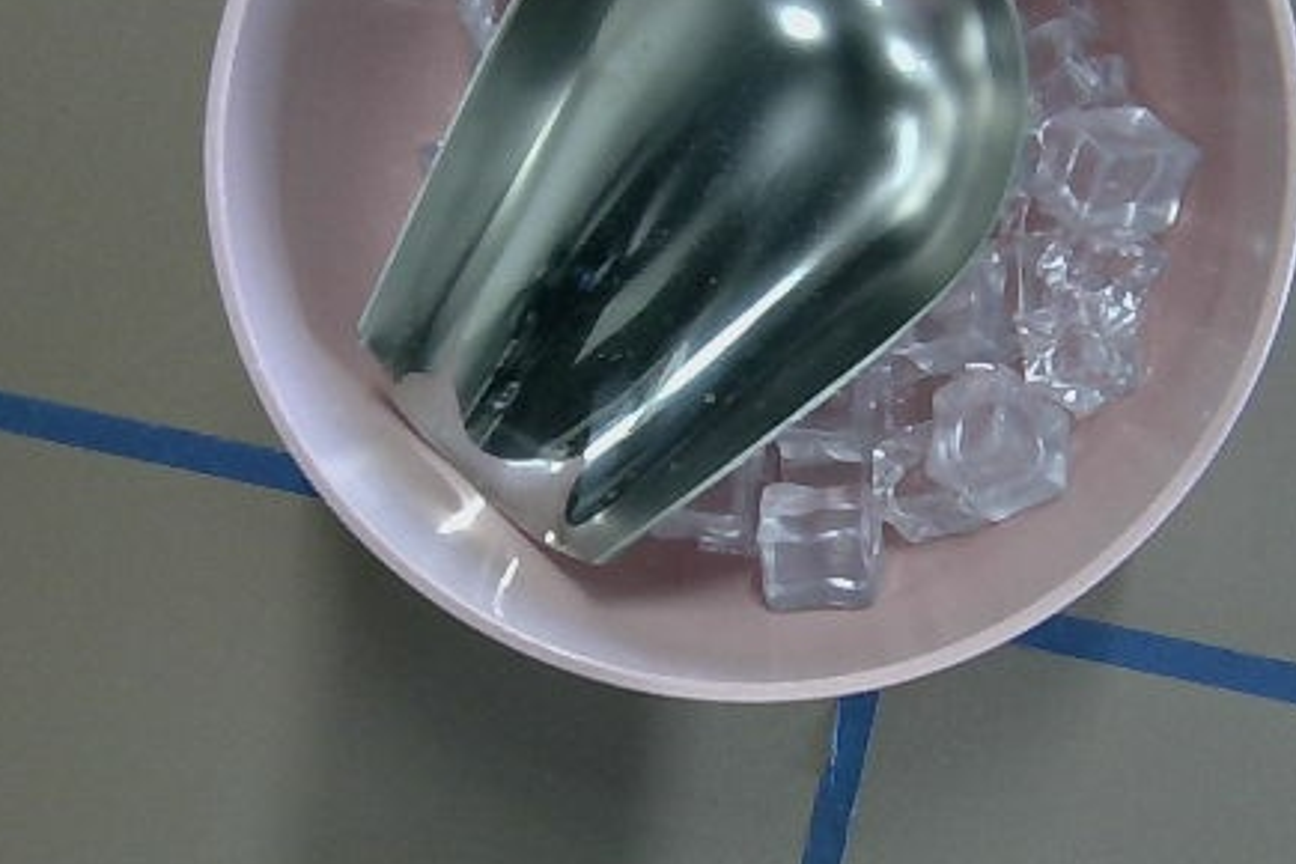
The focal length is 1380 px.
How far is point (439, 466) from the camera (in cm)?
29.5
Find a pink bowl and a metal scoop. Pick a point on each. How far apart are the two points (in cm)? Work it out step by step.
Pink bowl: pixel (341, 52), depth ≈ 28.7 cm
Metal scoop: pixel (731, 147), depth ≈ 26.2 cm
Offset across the image ≈ 8.6 cm
Depth offset = 28.7 − 26.2 = 2.5 cm
Distance = √(offset across the image² + depth offset²) = √(8.6² + 2.5²) = 9.0 cm
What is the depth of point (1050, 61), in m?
0.293
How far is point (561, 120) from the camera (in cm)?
26.6
